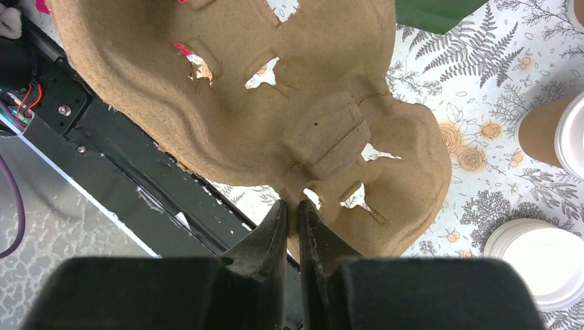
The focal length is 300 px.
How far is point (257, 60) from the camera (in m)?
0.13
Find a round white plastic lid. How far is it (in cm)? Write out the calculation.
Position in the image: (570, 125)
Opposite edges: (569, 104), (569, 172)
Span in the image = 172 − 104 = 68 px
Actual span ≈ 6.0 cm
Depth = focal length × actual span / span in the image = 300 × 6.0 / 68 = 26.5 cm
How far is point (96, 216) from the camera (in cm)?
41.4
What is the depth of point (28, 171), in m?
0.42
